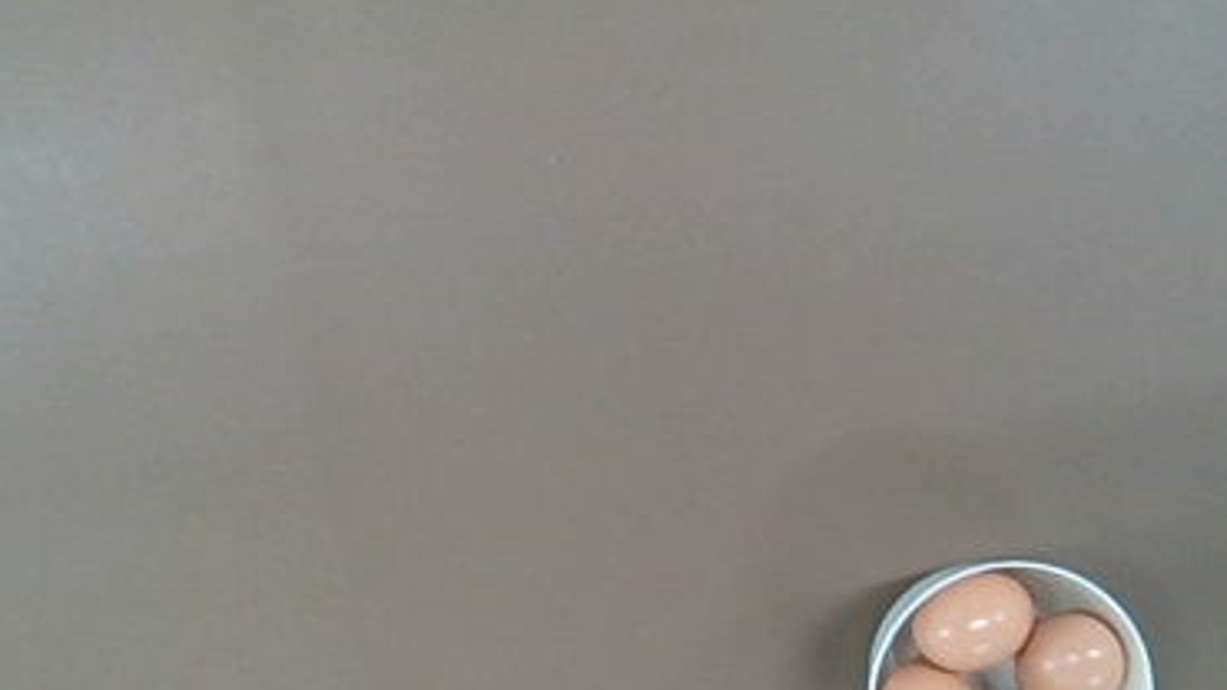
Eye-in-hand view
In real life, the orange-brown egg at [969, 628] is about 5.1 cm long.
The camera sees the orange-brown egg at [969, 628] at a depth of 53.0 cm.
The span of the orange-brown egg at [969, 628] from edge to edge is 3.5 cm.
